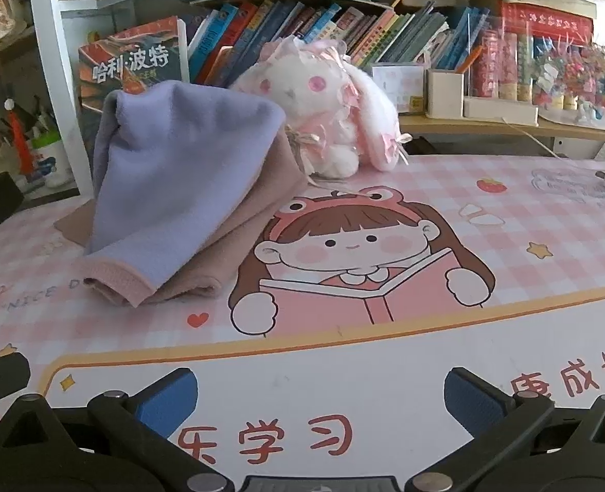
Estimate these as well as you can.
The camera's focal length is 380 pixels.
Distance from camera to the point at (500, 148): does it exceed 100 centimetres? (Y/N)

N

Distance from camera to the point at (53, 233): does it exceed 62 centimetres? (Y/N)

N

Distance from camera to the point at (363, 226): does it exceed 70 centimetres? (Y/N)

N

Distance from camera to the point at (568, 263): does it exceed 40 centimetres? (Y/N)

N

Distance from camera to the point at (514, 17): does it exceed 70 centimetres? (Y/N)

N

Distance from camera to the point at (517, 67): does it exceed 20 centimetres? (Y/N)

Y

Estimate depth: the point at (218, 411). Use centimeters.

20.1 centimetres, roughly.

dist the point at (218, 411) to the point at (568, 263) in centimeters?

~30.3 centimetres

